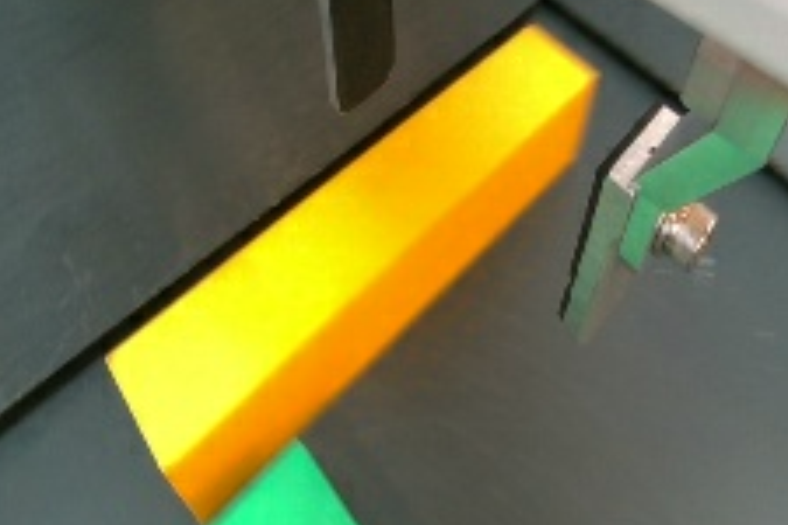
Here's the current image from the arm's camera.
If this photo were flipped left to right, which half would the yellow bar appear in, left or right?
Right.
Does the right side of the frame lie nearer to the yellow bar than the left side does?
No.
